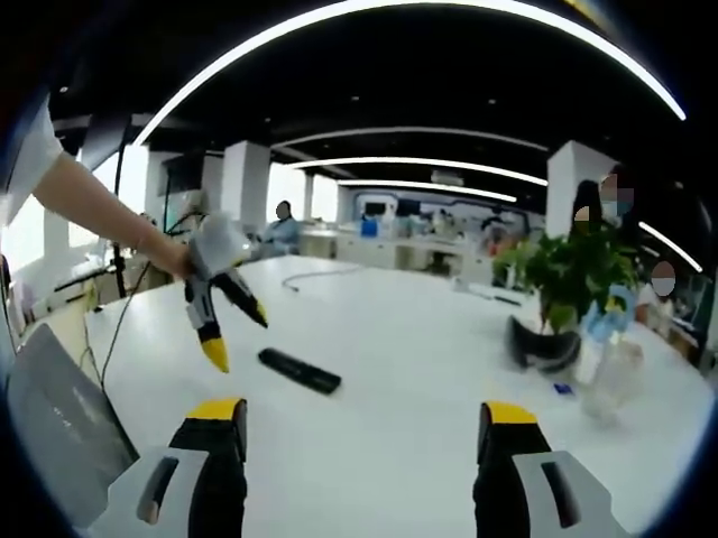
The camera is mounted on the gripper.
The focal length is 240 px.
Operator: Compared with pixel (441, 246), is pixel (452, 421) farther from the camera?
(A) No
(B) Yes
Robot: (A) No
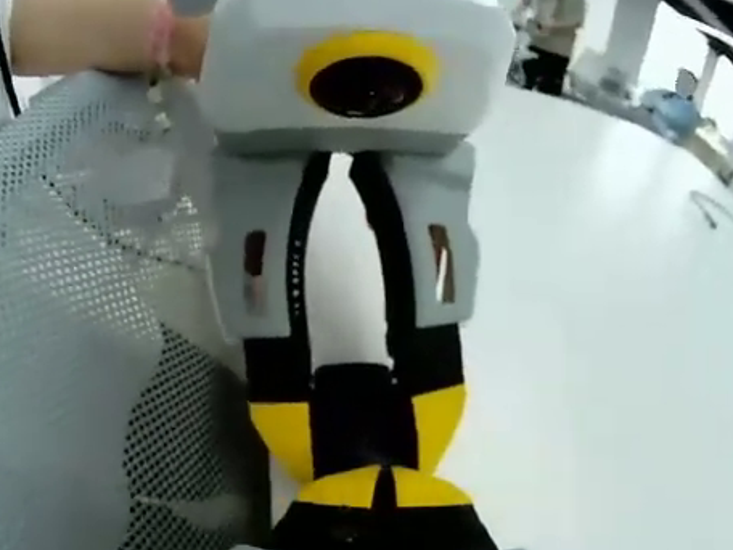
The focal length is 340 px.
Operator: Compared with pixel (568, 84), is pixel (558, 119) farther from the camera?
(A) Yes
(B) No
Robot: (B) No
